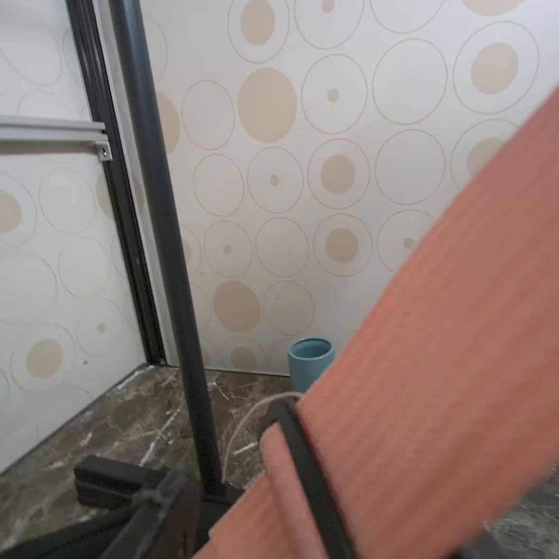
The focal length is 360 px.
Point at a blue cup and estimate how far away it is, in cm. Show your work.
Pixel: (311, 360)
Opposite edges: (290, 377), (325, 339)
Size in the image = √((325 − 290)² + (377 − 339)²) = 52 px
Real size ≈ 8.2 cm
Depth = focal length × real size ÷ size in the image = 360 × 8.2 ÷ 52 = 56.8 cm
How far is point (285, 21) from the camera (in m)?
0.543
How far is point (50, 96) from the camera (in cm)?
58.0
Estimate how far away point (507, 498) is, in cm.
7.0
